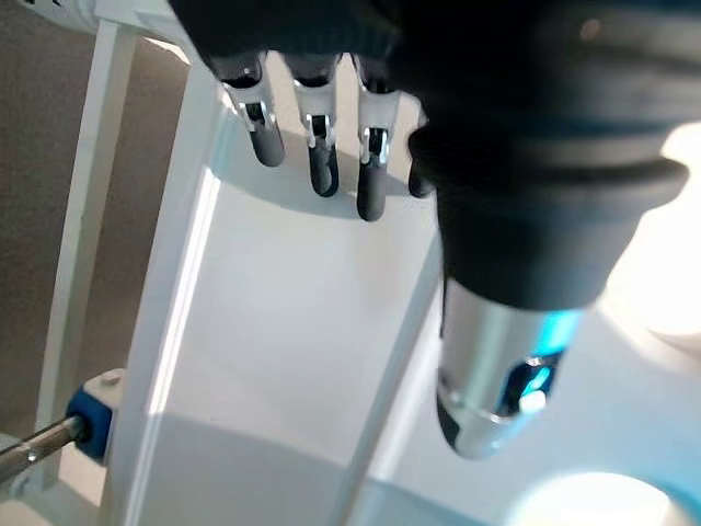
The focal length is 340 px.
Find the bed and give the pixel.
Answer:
(297, 330)

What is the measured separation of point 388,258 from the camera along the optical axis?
0.572ft

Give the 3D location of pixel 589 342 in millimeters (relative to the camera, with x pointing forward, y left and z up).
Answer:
(148, -100, -26)

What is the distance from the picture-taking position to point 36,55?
386 millimetres

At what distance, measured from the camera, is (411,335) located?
175mm

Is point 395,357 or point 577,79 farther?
point 395,357

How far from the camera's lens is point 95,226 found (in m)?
0.376

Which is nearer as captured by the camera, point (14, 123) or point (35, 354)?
point (14, 123)

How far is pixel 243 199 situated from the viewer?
19.3 centimetres

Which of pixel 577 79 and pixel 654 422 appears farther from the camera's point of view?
pixel 654 422

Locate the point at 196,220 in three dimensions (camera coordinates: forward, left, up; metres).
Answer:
(0.199, 0.093, 0.035)

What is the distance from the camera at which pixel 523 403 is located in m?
0.076

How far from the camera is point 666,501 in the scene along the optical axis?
0.482ft

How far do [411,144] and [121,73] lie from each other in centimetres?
42.4

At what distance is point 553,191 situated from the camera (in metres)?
0.051

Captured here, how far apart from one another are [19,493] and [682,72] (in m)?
0.718

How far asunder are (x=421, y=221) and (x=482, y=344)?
106 mm

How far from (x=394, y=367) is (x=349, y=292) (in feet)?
0.152
